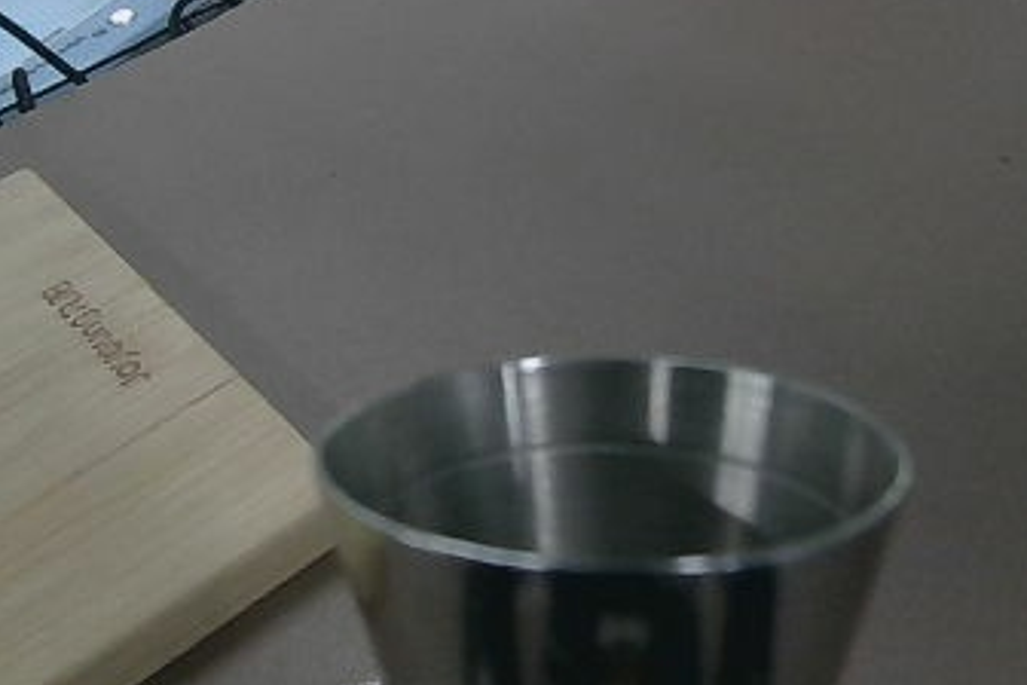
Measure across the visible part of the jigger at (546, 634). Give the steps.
Real span ≈ 5.3 cm
Edge pixels: (371, 634), (851, 634)
Span in pixels = 851 - 371 = 480 px
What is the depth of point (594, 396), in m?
0.20
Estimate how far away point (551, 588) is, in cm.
14.5
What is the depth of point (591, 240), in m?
0.47
